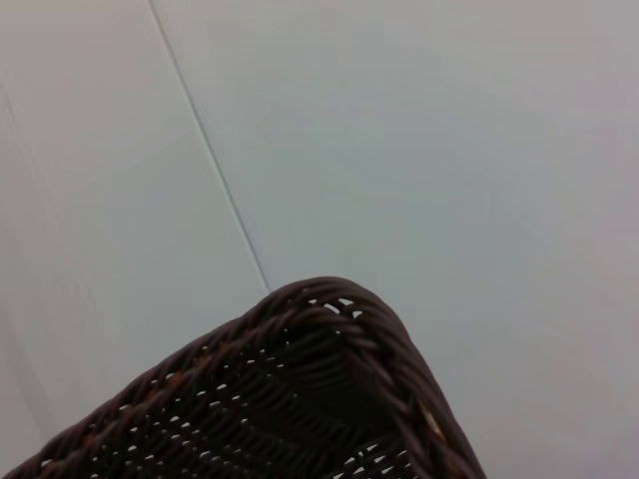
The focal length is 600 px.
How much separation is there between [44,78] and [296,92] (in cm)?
24.6

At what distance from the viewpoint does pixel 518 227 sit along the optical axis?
44.8 centimetres

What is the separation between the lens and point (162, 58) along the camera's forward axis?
51.6 cm

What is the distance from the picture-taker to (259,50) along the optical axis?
0.49 metres

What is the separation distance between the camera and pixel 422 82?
455 mm

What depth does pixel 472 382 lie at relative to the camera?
471 millimetres

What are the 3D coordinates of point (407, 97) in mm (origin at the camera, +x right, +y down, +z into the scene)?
(62, -109, 460)

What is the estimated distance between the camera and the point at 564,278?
1.458 feet

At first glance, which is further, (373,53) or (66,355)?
(66,355)

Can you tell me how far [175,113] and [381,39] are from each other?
0.612 feet

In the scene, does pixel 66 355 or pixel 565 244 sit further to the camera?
pixel 66 355

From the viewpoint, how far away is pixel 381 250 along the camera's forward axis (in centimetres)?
47.9

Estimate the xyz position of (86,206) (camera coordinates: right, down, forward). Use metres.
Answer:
(-0.221, -0.032, 0.561)

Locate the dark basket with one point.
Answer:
(329, 400)

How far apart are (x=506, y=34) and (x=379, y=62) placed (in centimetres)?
9.3

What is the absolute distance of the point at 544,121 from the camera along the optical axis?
43.8 centimetres

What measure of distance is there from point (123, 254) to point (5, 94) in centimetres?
19.1

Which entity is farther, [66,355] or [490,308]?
[66,355]
